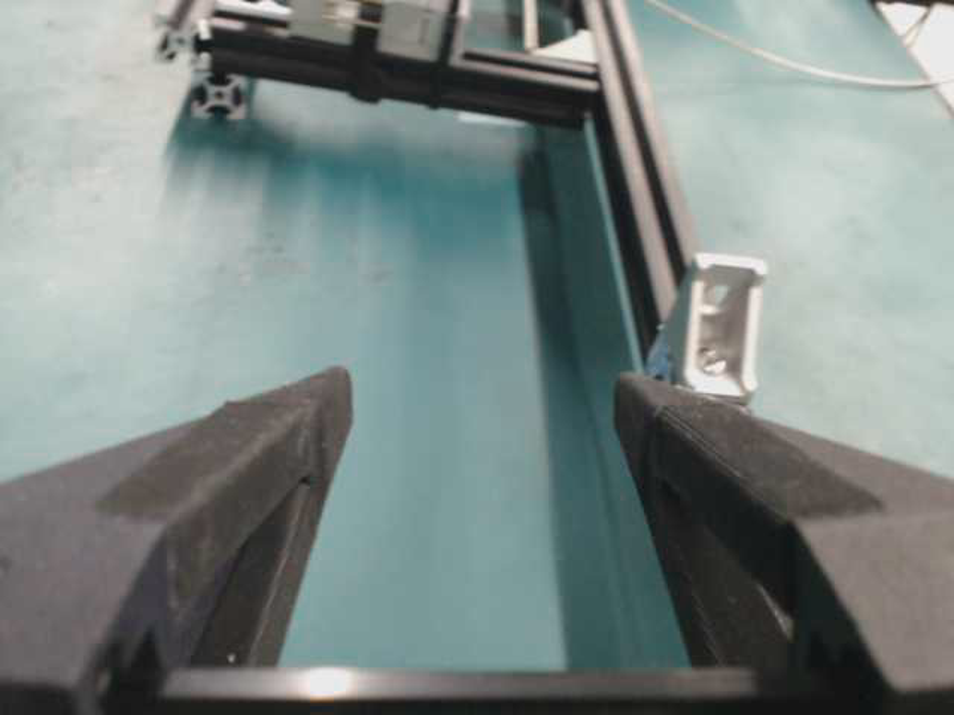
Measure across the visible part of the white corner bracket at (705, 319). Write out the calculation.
Physical span: about 2.3 cm
Opposite edges: (672, 310), (758, 334)
Apparent span = sqrt((758 - 672)^2 + (334 - 310)^2) = 89 px
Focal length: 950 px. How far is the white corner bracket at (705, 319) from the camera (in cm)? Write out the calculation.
Depth = focal length * physical span / apparent span = 950 * 2.3 / 89 = 24.6 cm
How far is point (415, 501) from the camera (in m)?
0.256
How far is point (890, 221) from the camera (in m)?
0.402
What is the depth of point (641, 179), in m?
0.327
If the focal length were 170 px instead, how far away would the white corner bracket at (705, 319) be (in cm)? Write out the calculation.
Depth = focal length * physical span / apparent span = 170 * 2.3 / 89 = 4.4 cm
